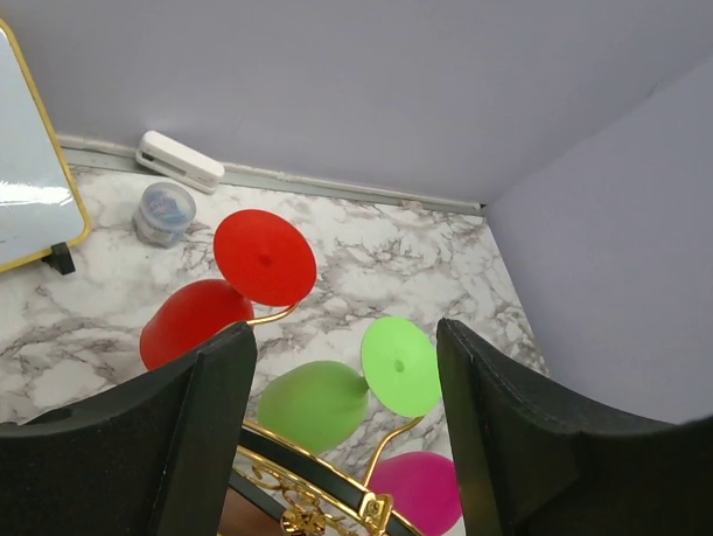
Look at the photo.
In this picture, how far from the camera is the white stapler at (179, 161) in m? Roughly 0.580 meters.
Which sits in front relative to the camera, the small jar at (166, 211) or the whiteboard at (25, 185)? The whiteboard.
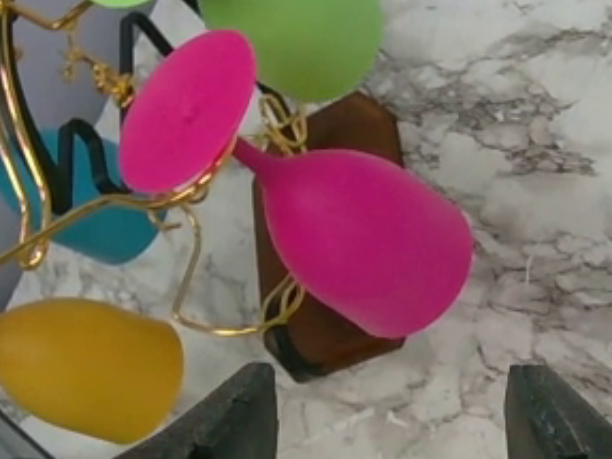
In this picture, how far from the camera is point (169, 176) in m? Roughly 0.339 meters.
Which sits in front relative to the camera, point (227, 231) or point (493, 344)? Point (493, 344).
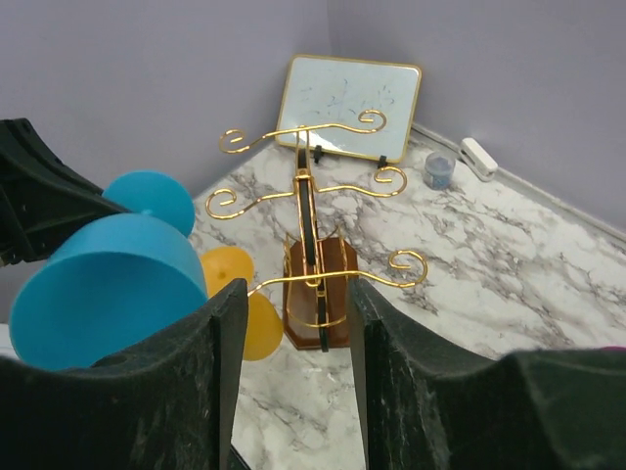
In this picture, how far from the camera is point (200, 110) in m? Roughly 0.792 meters.
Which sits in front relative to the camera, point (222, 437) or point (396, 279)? Point (222, 437).
